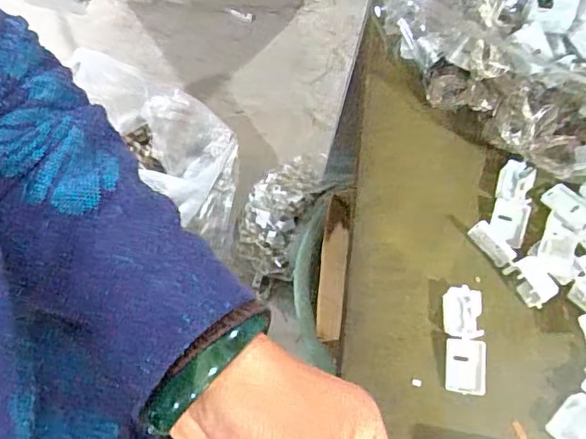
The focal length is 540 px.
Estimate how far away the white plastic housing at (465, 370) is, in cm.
29.1
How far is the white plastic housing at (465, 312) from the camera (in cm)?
30.3
